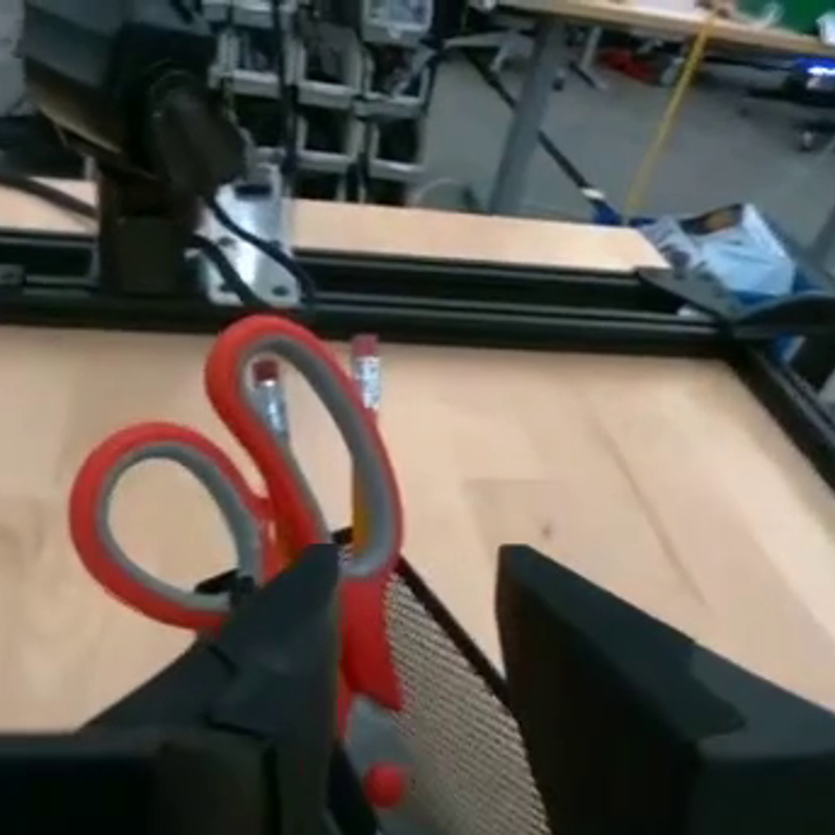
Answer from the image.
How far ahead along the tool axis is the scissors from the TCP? about 6.4 cm
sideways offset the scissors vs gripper left by 2.5 cm
